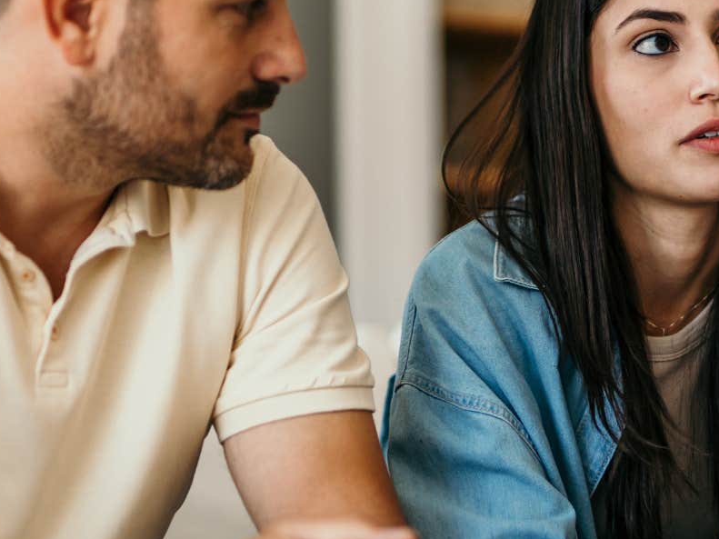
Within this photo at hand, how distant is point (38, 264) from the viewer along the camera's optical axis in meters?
1.26

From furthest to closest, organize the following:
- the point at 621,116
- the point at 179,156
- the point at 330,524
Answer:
1. the point at 621,116
2. the point at 179,156
3. the point at 330,524

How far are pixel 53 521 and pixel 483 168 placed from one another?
0.61m

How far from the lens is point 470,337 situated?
1382mm

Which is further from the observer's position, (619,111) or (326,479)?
(619,111)

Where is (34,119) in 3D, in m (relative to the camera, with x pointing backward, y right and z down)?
(-1.22, -0.25, -0.11)

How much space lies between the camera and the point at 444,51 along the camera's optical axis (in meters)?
3.57

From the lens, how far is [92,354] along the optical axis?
123 centimetres

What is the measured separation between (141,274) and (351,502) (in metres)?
0.25

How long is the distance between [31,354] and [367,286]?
7.37 feet

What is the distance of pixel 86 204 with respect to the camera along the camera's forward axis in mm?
1270

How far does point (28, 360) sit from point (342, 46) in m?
2.47

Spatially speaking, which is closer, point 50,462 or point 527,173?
point 50,462

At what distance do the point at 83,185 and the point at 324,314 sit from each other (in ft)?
0.75

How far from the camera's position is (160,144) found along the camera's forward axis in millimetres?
1197

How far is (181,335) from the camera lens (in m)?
1.26

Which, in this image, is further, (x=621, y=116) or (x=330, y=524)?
(x=621, y=116)

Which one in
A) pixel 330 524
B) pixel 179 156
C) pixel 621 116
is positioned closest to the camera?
pixel 330 524

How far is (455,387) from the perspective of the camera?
1.36m

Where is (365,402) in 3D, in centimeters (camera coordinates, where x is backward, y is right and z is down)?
(-131, 1, 11)

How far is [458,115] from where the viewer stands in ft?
11.5

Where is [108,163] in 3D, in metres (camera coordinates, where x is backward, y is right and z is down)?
(-1.22, -0.19, -0.08)

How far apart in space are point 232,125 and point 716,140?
486mm
